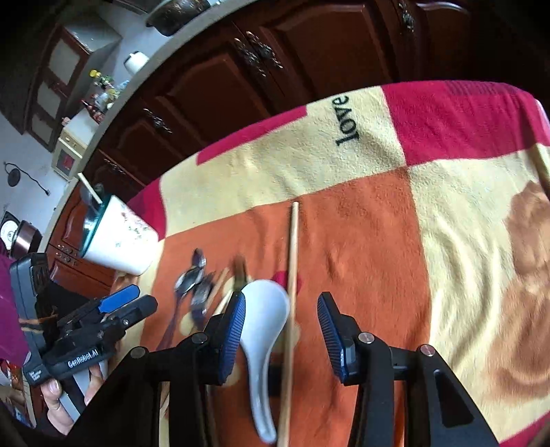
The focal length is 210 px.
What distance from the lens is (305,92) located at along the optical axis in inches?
19.75

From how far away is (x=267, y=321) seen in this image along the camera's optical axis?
16.6 cm

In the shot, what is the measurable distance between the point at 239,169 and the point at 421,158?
202 mm

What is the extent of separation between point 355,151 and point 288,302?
0.151 meters

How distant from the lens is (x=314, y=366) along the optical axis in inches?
5.44

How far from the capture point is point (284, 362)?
14.7cm

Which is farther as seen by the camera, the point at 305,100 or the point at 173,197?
the point at 305,100

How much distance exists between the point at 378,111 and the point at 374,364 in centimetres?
21.0

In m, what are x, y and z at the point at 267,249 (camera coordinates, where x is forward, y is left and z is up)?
(0.204, 0.009, -0.005)

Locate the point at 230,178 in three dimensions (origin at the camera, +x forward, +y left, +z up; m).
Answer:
(0.250, 0.058, 0.081)

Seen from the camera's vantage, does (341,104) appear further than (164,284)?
No

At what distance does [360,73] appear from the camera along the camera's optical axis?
1.350ft

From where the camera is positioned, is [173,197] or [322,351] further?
[173,197]

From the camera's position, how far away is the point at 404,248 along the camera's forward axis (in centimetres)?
14.4

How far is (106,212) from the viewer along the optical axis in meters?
0.235

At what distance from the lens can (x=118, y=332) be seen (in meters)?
0.129

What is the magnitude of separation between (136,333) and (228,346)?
285mm

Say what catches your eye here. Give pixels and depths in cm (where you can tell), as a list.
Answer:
- blanket-covered table [464,241]
- white ceramic spoon [263,327]: 16.5 cm
- single chopstick [291,275]: 17.7 cm
